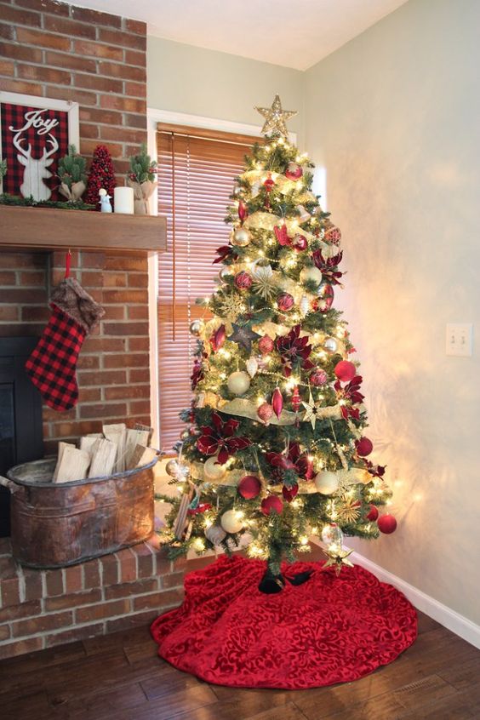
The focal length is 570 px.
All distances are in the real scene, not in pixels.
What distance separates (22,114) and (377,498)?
2.17 meters

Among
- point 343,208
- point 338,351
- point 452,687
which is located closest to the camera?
point 452,687

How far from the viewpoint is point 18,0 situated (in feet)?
7.61

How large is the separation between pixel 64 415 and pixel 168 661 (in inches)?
42.4

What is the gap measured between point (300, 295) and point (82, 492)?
1.09 metres

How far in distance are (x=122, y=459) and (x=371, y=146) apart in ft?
5.82

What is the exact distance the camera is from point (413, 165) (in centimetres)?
233

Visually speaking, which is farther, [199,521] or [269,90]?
[269,90]

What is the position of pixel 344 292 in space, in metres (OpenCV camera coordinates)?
(0.51, -0.33, 2.80)

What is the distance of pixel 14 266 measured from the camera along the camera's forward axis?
7.80ft

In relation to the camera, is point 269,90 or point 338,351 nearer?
point 338,351

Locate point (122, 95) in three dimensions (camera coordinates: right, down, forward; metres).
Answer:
(-0.52, -1.18, 2.54)

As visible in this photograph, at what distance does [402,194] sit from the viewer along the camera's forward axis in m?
2.40

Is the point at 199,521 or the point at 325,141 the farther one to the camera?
the point at 325,141

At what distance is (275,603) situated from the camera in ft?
7.29

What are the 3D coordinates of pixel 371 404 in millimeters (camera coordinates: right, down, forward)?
(611, 207, 2633)

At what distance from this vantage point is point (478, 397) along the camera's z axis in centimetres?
206

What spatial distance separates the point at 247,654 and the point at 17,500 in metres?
1.00

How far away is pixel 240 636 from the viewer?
6.61 feet

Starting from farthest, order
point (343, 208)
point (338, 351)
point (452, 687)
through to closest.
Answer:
point (343, 208) → point (338, 351) → point (452, 687)

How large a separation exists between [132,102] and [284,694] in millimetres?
2439

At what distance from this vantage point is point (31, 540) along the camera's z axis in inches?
81.7

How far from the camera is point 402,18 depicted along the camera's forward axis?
2.37m
